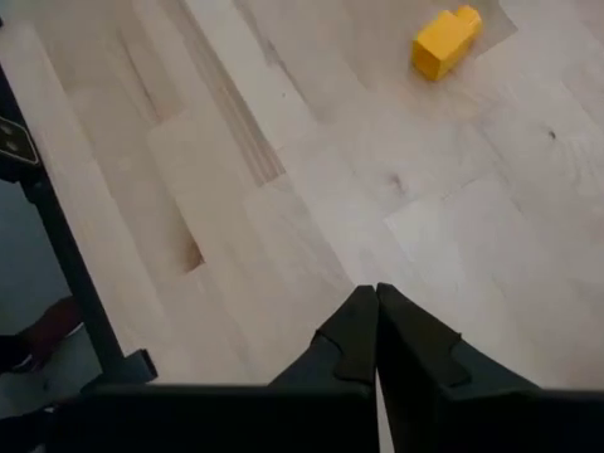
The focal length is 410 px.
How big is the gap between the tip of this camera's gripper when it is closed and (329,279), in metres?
0.211

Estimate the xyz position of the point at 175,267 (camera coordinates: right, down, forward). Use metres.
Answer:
(-0.102, 0.034, 0.343)

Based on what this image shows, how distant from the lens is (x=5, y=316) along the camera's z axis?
1.305 m

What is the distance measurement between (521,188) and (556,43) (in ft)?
0.438

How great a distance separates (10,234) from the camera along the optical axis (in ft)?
4.490

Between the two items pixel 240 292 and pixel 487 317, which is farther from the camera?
pixel 240 292

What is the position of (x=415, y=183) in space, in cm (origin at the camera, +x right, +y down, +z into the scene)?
(9.2, -3.5, 32.1)

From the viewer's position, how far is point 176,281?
0.340m

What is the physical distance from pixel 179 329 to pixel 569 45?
1.303ft

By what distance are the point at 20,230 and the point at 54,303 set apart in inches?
10.88

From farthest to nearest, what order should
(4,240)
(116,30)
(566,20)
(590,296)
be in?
(4,240)
(116,30)
(566,20)
(590,296)

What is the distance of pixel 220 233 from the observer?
342 millimetres

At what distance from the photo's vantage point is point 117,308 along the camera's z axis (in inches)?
13.56

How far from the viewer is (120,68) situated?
1.298 ft

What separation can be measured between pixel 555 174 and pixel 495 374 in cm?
30.3

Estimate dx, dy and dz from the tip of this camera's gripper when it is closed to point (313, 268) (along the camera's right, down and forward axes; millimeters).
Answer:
(-11, 14, 214)

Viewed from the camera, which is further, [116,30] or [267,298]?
[116,30]

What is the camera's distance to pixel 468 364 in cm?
6.1

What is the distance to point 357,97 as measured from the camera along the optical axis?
0.346 m

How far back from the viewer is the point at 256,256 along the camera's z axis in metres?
0.332

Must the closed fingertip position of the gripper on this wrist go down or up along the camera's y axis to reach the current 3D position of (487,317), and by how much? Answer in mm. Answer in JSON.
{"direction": "down", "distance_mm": 48}

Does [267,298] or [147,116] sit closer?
[267,298]

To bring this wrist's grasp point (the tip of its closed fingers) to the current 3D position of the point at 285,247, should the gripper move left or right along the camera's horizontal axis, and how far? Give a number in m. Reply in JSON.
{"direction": "left", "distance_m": 0.033}

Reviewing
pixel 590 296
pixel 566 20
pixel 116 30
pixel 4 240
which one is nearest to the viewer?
pixel 590 296

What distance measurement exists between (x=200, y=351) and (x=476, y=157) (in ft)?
0.875

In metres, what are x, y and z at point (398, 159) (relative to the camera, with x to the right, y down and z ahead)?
(0.079, -0.055, 0.328)

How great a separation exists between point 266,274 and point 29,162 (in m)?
0.227
